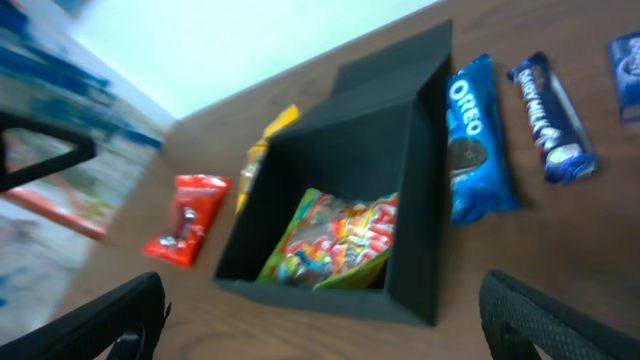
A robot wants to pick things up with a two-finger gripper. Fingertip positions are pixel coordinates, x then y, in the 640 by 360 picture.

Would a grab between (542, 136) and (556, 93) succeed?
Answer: No

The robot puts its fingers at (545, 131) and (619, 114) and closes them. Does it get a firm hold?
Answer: No

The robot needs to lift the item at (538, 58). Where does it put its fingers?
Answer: [[515, 127], [588, 105]]

